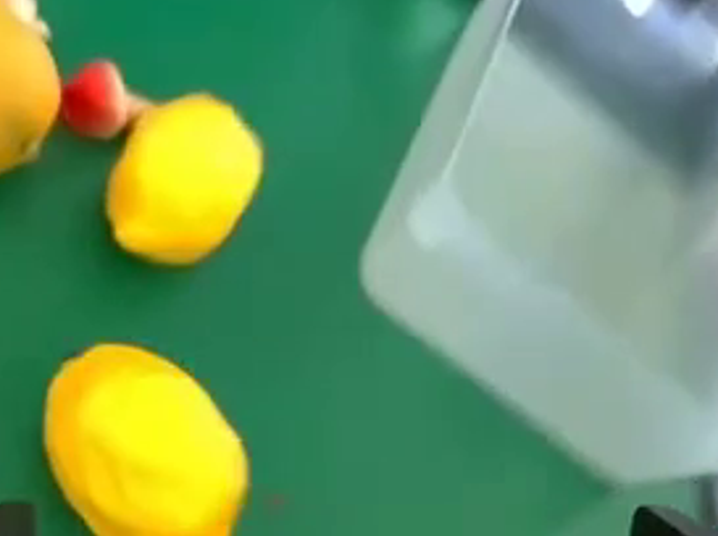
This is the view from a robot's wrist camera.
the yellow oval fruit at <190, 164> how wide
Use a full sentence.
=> To grasp the yellow oval fruit at <190, 164>, the gripper must open about 43 millimetres.
